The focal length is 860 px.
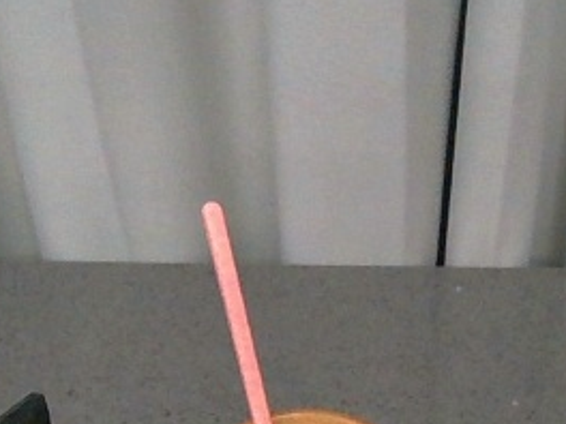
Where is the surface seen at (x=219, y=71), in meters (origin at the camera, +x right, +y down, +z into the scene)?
(-0.046, -0.103, 0.632)

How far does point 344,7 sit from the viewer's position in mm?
564

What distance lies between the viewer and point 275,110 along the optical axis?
61.5 centimetres

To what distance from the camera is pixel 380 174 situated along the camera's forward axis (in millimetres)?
624

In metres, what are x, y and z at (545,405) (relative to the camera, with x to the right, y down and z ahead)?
(0.162, 0.120, 0.518)

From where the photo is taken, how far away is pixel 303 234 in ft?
2.179

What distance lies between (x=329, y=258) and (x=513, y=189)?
0.151m

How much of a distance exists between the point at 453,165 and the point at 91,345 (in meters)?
0.291

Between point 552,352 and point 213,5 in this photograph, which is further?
point 213,5

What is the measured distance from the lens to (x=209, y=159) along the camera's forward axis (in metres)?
0.656

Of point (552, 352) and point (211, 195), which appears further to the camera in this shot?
point (211, 195)

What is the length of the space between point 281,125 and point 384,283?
142mm

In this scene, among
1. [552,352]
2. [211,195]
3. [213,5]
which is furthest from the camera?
[211,195]

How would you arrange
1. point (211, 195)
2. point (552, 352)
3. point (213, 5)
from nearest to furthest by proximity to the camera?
point (552, 352)
point (213, 5)
point (211, 195)

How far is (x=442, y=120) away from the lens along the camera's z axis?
626 mm

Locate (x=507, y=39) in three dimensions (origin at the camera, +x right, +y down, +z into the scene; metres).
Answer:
(0.150, -0.115, 0.566)

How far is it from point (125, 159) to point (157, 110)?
45mm

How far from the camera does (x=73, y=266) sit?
67.6 cm

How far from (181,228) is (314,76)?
0.168 meters

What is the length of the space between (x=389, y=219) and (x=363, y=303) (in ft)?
0.223

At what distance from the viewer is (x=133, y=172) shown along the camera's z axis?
25.26 inches

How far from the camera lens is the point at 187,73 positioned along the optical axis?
616mm
